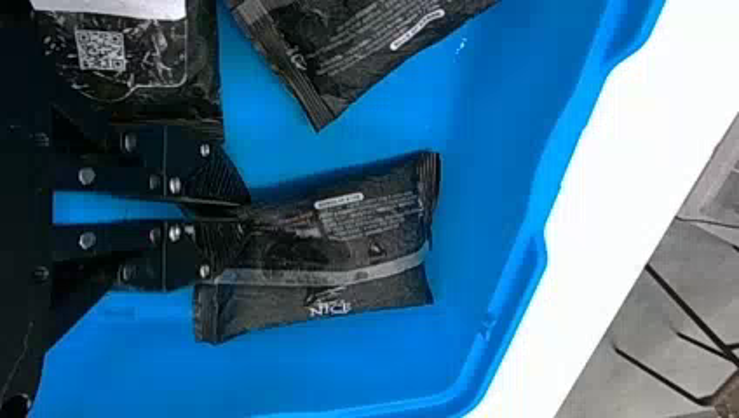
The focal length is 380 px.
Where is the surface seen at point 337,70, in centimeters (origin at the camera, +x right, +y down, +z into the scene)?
(-1.3, -5.6, 15.5)

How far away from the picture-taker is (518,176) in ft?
0.537

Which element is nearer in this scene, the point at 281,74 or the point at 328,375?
the point at 281,74

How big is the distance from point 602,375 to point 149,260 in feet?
7.805

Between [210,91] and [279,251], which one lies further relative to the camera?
[279,251]

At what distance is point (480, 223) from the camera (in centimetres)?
18.9

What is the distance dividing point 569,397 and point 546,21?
2.335m

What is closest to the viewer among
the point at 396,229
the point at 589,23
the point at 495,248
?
the point at 589,23

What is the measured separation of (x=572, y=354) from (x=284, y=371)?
282mm

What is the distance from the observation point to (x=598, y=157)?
0.243 meters

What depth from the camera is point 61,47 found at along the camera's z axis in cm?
12.7

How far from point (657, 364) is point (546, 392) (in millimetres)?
2252

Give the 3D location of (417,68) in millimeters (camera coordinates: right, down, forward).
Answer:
(23, -69, 186)

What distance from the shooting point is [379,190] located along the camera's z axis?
19.5cm

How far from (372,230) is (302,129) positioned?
6.3cm

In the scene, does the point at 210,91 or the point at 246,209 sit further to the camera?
the point at 246,209

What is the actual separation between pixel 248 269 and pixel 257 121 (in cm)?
7.6

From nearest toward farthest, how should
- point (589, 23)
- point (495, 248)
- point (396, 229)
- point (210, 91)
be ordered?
point (589, 23) → point (210, 91) → point (495, 248) → point (396, 229)

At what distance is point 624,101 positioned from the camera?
22.7cm

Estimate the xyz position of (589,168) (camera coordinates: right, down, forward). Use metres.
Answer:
(0.144, -0.026, 0.246)

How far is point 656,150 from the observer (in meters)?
0.252

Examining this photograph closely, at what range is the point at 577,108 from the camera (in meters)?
0.141

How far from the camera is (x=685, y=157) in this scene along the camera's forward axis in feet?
0.860
